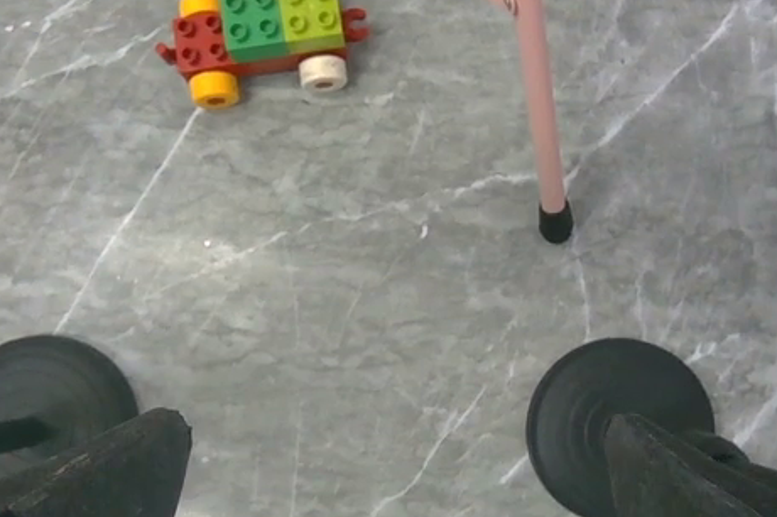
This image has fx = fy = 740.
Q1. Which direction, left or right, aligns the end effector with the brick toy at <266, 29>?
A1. left

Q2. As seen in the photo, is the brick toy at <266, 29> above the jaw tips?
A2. yes

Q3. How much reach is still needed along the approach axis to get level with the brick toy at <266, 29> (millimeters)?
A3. 298

